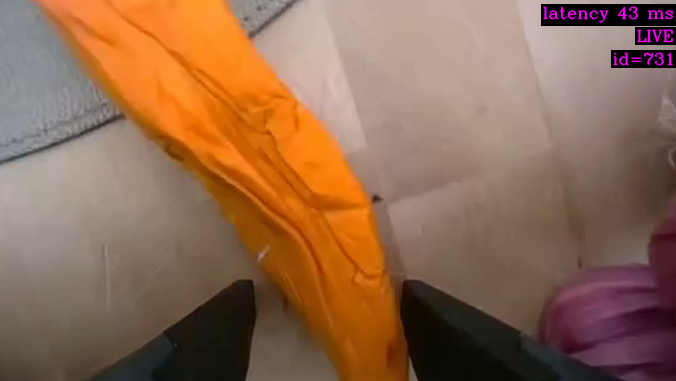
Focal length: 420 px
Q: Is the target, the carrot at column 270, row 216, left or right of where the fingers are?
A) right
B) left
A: B) left
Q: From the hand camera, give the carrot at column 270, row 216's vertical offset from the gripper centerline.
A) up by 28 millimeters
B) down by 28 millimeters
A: A) up by 28 millimeters
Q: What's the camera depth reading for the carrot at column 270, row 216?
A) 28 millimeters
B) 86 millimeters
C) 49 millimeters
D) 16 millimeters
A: B) 86 millimeters
